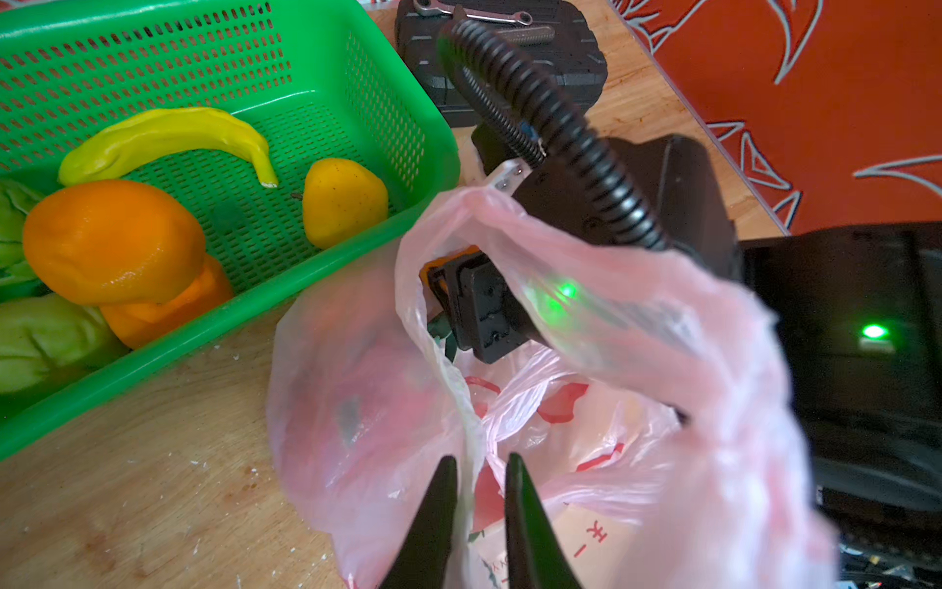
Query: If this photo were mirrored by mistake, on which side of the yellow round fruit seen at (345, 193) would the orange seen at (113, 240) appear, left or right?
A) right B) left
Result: A)
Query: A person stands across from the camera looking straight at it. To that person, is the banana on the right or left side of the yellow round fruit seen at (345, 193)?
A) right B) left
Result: A)
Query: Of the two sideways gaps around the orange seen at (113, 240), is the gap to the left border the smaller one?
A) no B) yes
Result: B)
